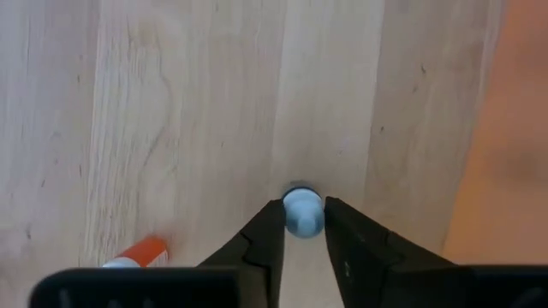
The spot at pixel x=14, y=74 sits 14.0 cm from the camera.
The spot at pixel x=151, y=156 sits 13.9 cm from the camera.
The small food coloring bottle at pixel x=301, y=212 sits 10.2 cm from the camera.
The spot at pixel x=336, y=13 sits 12.9 cm from the camera.
The spot at pixel x=51, y=188 sits 14.3 cm from the camera.
The spot at pixel x=17, y=269 sits 14.7 cm from the camera.
From the look of it, the spot at pixel x=264, y=115 is 13.4 cm from the camera.
